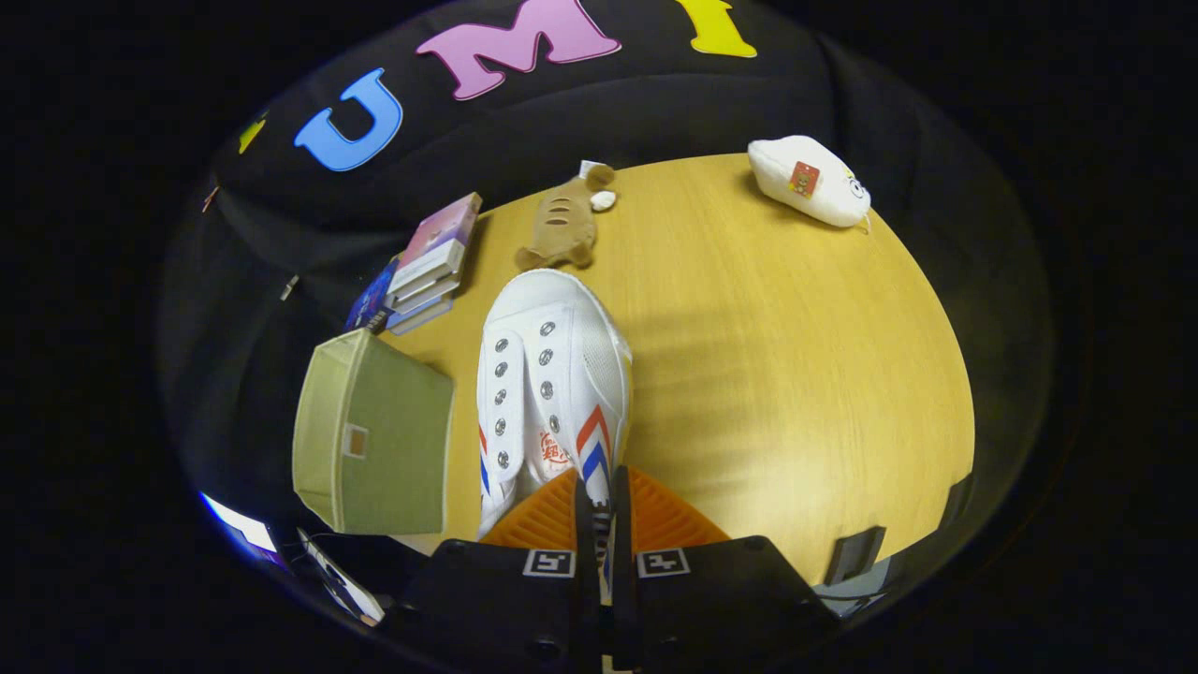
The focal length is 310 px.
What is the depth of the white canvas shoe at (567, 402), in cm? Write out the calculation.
Real size ≈ 7.8 cm
Edges: (477, 402), (629, 402)
Size in the image = 629 − 477 = 152 px
Depth = focal length × real size / size in the image = 310 × 7.8 / 152 = 15.9 cm
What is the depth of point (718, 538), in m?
0.077
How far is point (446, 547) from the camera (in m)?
0.062
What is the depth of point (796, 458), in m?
0.226
